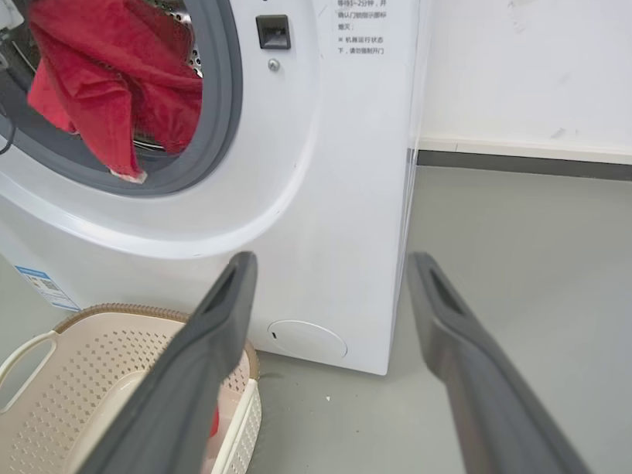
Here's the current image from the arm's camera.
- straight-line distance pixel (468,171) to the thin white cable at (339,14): can't see any thin white cable
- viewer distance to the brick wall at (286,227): not found
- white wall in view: yes
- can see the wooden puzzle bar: no
